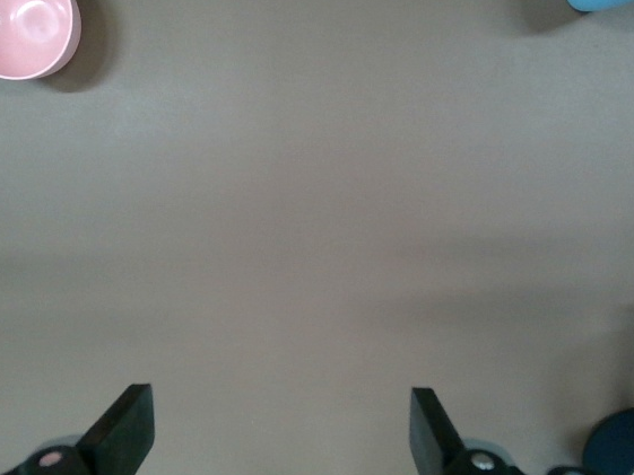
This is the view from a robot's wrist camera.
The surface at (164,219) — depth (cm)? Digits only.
54.5
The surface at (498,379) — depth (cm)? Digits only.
58.5
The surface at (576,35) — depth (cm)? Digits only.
50.1
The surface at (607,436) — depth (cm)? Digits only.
57.0
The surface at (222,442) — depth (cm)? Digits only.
60.9
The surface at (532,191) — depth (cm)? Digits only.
53.6
